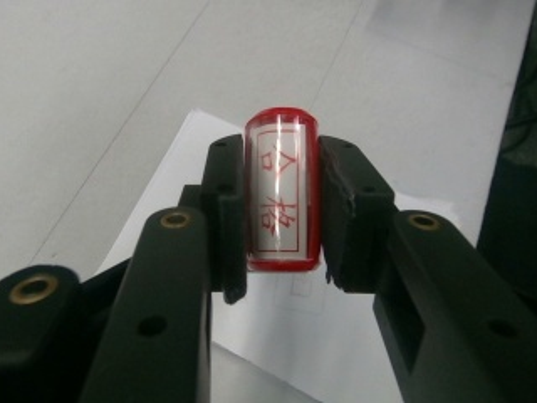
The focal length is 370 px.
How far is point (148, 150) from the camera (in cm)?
20.0
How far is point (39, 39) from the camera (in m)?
0.224
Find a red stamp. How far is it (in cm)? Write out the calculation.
Position in the image: (281, 192)
Edges: (281, 108), (281, 271)
Size in pixels = 271 - 108 = 163 px
Physical size ≈ 4.6 cm
Distance from the camera = focal length * physical size / size in pixels = 370 * 4.6 / 163 = 10.4 cm
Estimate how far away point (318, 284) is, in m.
0.174
